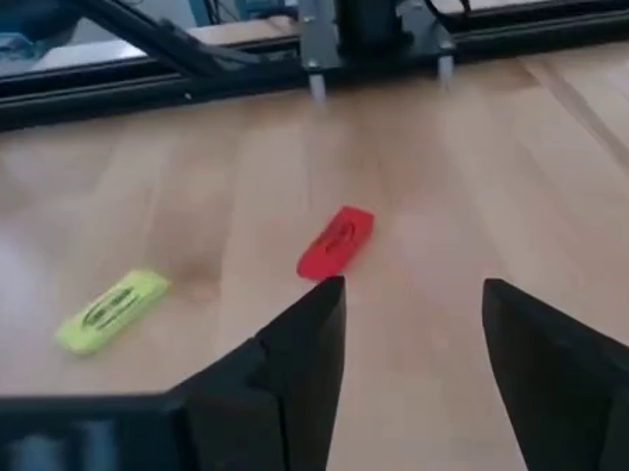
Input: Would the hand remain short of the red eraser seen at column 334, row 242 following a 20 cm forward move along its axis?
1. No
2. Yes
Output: 1. No
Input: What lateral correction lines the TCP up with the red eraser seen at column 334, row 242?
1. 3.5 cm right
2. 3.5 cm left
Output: 2. 3.5 cm left
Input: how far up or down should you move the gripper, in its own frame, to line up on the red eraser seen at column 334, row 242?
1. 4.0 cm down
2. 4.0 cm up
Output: 1. 4.0 cm down
